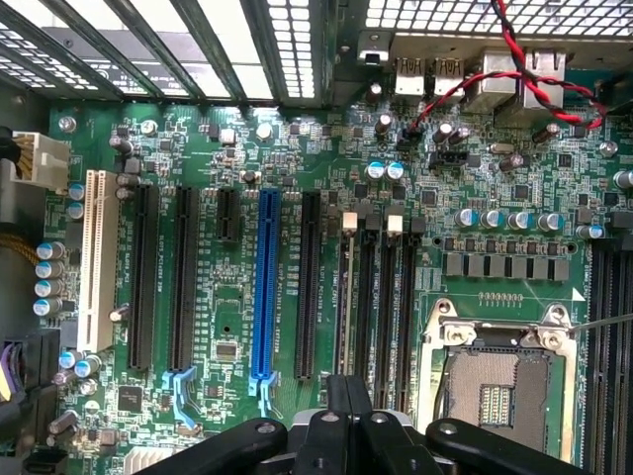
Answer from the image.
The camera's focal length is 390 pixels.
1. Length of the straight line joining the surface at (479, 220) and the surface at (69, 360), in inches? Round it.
I get 8 inches.
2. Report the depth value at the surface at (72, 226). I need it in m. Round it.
The surface at (72, 226) sits about 0.19 meters away.
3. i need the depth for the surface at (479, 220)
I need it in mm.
193 millimeters.
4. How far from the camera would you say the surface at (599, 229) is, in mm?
It's roughly 183 millimeters from the lens.
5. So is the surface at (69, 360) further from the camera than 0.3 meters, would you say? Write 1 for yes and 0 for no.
0
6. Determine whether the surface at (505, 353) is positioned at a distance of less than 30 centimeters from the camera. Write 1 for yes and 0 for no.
1
